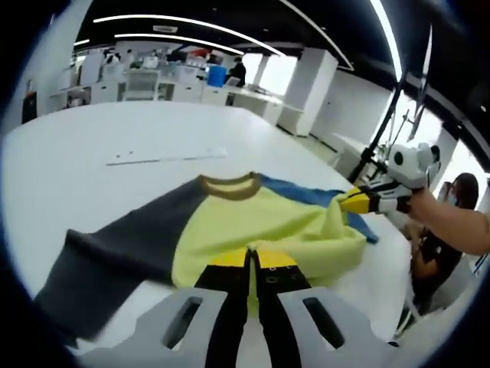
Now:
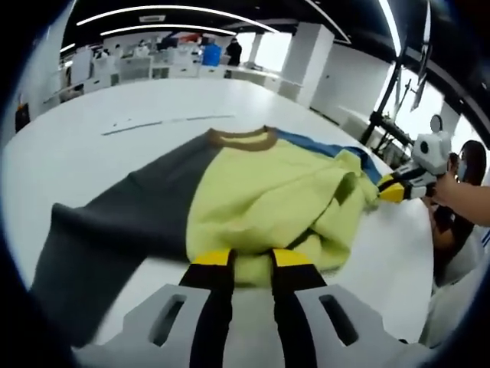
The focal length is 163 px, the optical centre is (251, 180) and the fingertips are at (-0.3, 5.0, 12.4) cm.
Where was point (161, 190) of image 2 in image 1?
[156, 230]
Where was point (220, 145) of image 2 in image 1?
[207, 192]
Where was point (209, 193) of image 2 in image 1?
[193, 237]
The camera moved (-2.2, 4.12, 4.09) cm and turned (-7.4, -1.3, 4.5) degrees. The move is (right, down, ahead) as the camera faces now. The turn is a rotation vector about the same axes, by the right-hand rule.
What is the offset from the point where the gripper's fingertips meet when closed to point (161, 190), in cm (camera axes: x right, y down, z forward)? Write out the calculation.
Same point in image 1: (156, 230)
Lens distortion: too large to triangulate
Depth by eye ≈ 14.6 cm
Right of the camera ≈ -9.0 cm
Down from the camera ≈ 1.0 cm
Offset = (right, down, depth) - fingertips = (-9.0, 1.0, 14.6) - (-0.3, 5.0, 12.4) = (-8.7, -4.0, 2.2) cm
If I closed now, would that point be between the fingertips? no
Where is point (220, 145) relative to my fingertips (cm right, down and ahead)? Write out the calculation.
Same point in image 1: (207, 192)
Lens distortion: small
Corrected for the turn = (207, 192) rotated by (7.4, 1.3, -4.5) degrees = (211, 174)
Disparity in y = 174 - 145 = 29 px
Pixels from centre = 174 - 180 = -6 px
Depth = (focal length × move down - pixels from centre × move ahead) / disparity = (163 × 4.12 - (-6) × 4.09) / 29 = (671.56 - (-24.54)) / 29 = 696.1 / 29 = 24.0 cm
Right of the camera ≈ -4.7 cm
Down from the camera ≈ -5.4 cm
Offset = (right, down, depth) - fingertips = (-4.7, -5.4, 24.0) - (-0.3, 5.0, 12.4) = (-4.4, -10.4, 11.6) cm
If I closed now, would that point be between the fingertips? no
